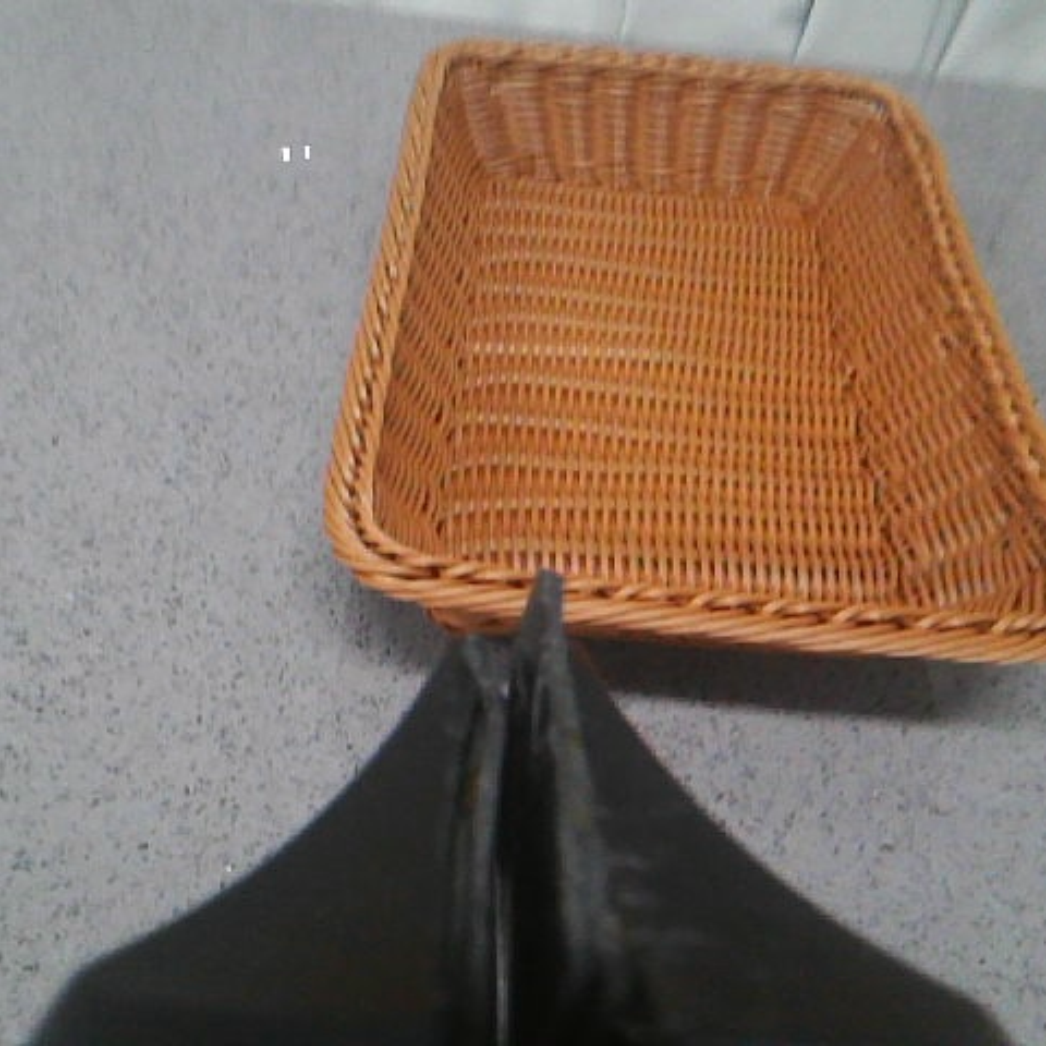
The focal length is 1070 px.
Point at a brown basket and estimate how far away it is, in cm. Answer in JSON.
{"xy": [683, 360], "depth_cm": 45.7}
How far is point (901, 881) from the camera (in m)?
0.330
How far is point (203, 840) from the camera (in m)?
0.316
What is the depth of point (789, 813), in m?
0.341
